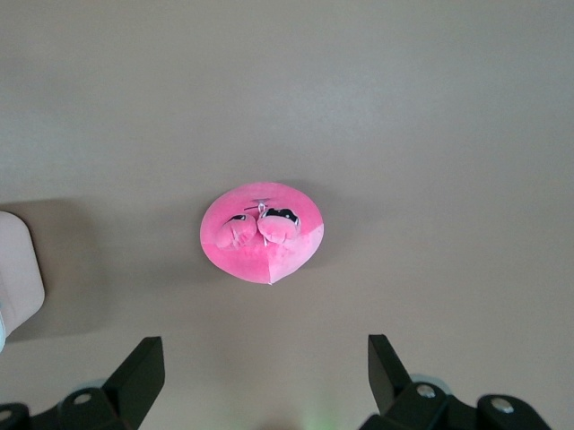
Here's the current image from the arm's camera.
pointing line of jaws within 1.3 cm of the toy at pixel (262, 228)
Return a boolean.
false
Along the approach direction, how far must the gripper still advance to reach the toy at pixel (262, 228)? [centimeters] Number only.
28.2
